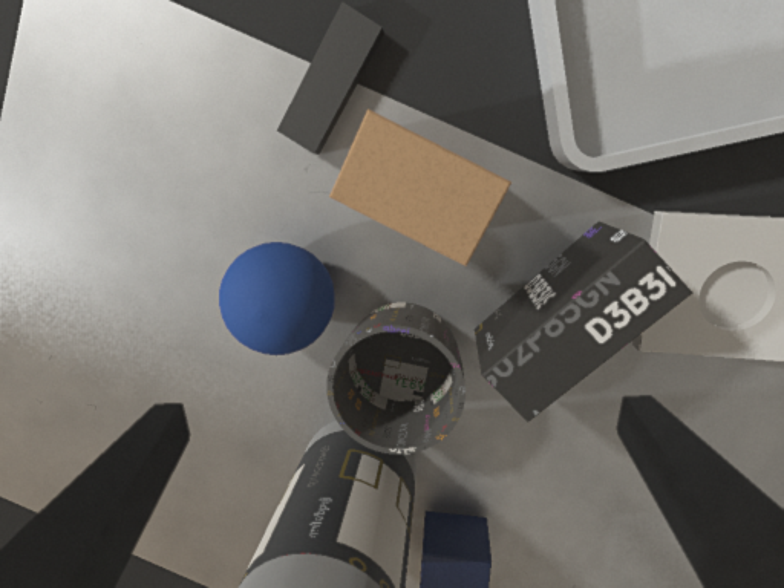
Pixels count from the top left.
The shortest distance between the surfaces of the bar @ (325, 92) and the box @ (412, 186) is 1.0 inches.
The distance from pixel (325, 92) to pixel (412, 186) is 4.0 inches.
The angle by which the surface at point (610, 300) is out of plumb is 90°.
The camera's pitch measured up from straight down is 15°.
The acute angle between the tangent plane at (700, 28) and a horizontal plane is 0°.
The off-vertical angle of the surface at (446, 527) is 0°.
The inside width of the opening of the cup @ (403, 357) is 2.4 inches.
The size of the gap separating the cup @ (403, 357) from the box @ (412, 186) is 1.6 inches.
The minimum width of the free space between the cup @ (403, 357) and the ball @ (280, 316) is 0.5 inches.
